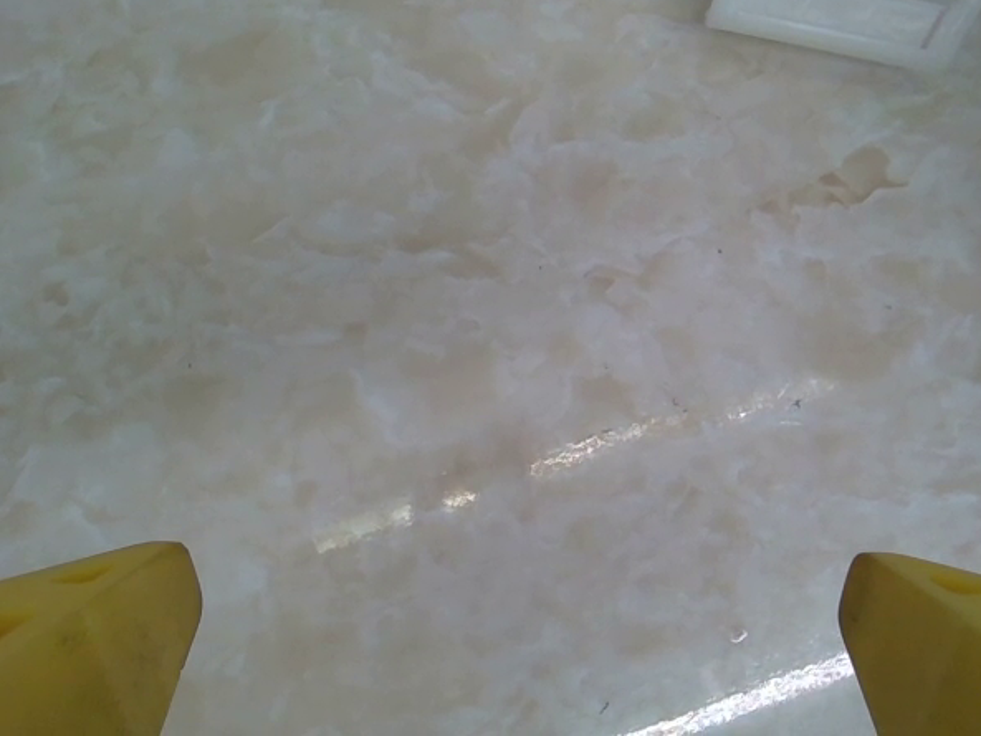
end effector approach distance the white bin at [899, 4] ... 27.4 cm
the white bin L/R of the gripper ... Right
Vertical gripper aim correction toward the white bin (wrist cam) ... Up
